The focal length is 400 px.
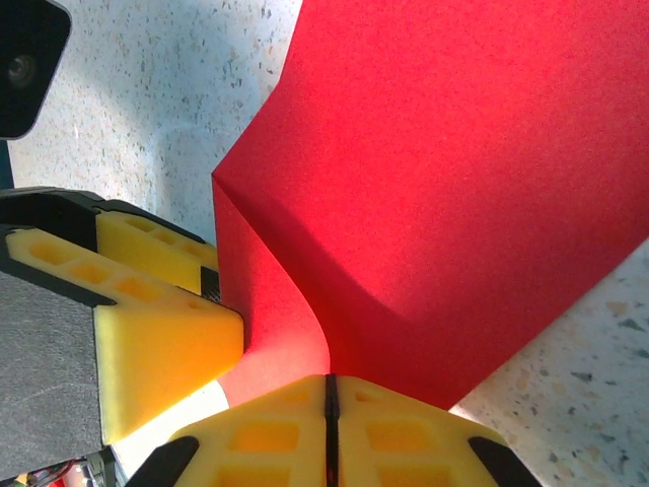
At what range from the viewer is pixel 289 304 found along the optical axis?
0.367ft

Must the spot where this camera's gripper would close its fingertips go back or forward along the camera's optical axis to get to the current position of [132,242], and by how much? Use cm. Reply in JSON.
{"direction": "forward", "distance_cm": 4.1}

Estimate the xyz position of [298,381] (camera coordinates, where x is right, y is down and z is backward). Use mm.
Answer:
(-6, 28, -84)

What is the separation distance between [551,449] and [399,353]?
36mm

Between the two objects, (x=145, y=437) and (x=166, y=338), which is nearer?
(x=166, y=338)

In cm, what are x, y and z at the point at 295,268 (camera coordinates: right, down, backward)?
(-0.9, 0.6, -11.4)

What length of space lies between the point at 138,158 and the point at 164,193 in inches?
1.31

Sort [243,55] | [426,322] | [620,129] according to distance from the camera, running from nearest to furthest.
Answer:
[620,129], [426,322], [243,55]

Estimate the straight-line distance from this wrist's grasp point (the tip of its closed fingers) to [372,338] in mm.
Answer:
18

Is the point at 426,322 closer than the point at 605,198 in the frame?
No

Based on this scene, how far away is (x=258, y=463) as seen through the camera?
2.23 inches

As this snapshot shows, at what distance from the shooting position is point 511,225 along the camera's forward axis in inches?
2.97

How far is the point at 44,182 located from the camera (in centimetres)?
39.7

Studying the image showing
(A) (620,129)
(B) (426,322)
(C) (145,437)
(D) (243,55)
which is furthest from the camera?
(C) (145,437)

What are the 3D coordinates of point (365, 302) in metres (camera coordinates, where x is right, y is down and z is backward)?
(0.010, 0.014, -0.102)

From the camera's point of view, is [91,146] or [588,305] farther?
[91,146]

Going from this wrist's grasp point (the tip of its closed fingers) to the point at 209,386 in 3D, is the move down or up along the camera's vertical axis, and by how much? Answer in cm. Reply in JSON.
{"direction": "down", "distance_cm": 3.3}

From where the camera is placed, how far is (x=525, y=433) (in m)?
0.082

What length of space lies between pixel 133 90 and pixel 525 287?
19.9 centimetres

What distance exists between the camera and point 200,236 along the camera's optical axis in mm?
171

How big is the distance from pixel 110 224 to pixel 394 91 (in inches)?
4.07

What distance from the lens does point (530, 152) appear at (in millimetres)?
71

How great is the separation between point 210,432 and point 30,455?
0.060m

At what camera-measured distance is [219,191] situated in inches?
5.14

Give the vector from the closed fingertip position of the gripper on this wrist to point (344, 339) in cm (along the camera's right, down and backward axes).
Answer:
(0.4, -1.0, -1.3)

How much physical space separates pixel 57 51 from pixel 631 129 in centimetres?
15.4

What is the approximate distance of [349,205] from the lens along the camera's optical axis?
0.336 feet
